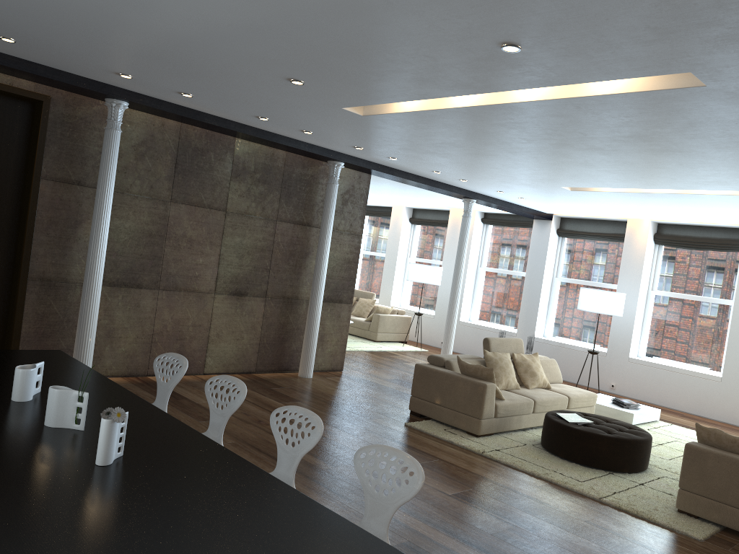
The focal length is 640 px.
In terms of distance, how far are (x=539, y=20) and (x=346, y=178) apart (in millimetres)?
5889

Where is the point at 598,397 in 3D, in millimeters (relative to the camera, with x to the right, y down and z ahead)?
(3290, 1736, 9190)

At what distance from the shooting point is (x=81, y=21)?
14.1 feet

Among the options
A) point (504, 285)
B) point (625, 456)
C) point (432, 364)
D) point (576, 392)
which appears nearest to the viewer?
point (625, 456)

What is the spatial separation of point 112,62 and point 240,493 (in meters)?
4.19

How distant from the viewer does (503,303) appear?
13059mm

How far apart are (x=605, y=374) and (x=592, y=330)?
0.94 meters

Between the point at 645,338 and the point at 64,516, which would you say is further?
the point at 645,338

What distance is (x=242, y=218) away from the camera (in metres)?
7.88

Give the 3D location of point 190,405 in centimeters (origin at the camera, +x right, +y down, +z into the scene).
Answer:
(-176, 127, 632)

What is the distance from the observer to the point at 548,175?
7.73 meters

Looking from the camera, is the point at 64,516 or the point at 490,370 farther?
the point at 490,370

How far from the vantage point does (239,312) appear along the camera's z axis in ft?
26.3

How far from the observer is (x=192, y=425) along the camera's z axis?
5.69 m

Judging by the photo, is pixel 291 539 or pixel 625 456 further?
pixel 625 456

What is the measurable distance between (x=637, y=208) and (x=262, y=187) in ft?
18.0

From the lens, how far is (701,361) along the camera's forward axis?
33.8 ft

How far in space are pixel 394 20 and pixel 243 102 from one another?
2951 millimetres

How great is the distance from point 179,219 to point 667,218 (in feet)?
24.3

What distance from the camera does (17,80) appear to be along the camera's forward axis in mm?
6019

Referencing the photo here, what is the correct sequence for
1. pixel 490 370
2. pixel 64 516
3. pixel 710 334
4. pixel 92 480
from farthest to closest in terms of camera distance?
1. pixel 710 334
2. pixel 490 370
3. pixel 92 480
4. pixel 64 516

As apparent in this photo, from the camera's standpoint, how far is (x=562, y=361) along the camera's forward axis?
1166 centimetres

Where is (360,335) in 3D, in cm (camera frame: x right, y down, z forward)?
(-19, 121, 1337)
